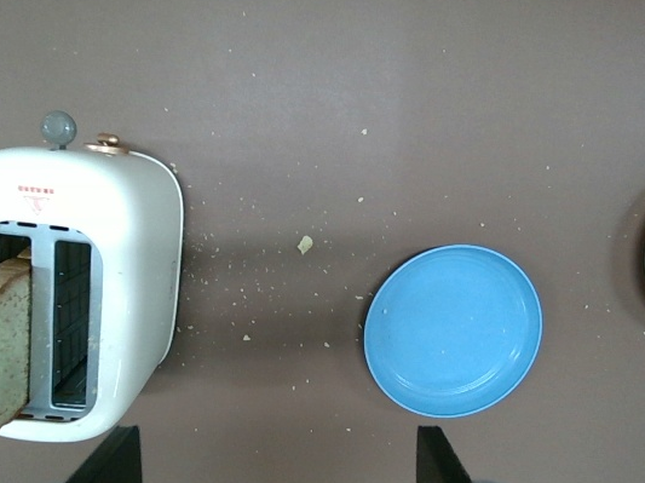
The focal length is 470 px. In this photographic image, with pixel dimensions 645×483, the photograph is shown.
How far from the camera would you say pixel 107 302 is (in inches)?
13.04

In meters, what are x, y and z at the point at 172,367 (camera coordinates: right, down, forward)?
(-0.168, 0.141, 0.514)

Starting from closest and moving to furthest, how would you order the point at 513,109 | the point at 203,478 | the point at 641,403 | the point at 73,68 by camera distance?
the point at 73,68, the point at 513,109, the point at 203,478, the point at 641,403

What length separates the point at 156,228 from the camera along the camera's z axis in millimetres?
385

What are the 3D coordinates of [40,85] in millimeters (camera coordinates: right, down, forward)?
(-277, -153, 455)

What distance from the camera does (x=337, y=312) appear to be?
1.712ft

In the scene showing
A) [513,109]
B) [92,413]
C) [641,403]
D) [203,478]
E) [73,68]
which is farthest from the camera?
[641,403]

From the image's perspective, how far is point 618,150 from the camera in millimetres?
522

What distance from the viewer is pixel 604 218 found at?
1.750 feet

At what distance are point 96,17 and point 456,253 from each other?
43.4cm

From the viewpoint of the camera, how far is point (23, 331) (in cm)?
32.3

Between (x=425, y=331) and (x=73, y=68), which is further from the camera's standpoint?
(x=425, y=331)

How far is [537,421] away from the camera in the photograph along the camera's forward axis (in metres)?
0.568

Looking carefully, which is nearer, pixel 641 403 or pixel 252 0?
pixel 252 0

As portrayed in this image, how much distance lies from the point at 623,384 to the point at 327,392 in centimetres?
36.3

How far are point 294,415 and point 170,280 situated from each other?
0.220m

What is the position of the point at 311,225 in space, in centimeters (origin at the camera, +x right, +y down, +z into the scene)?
(-1.2, -1.6, 50.3)

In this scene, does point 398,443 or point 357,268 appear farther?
point 398,443

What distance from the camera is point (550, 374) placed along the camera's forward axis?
0.560 meters

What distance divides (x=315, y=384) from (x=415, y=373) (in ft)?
0.380

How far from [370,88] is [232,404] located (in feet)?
1.238

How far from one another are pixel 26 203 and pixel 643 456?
73.2 cm

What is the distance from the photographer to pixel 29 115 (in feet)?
1.502
